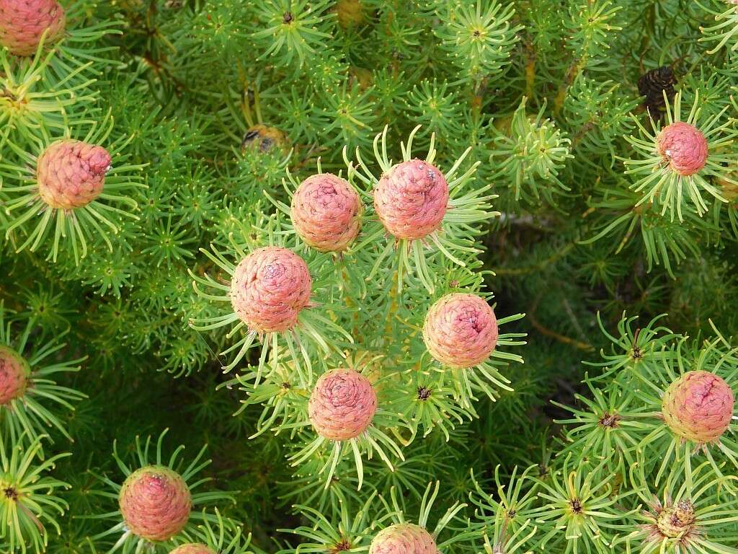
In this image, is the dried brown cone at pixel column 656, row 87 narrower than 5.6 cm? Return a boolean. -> true
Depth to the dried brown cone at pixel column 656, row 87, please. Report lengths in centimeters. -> 59
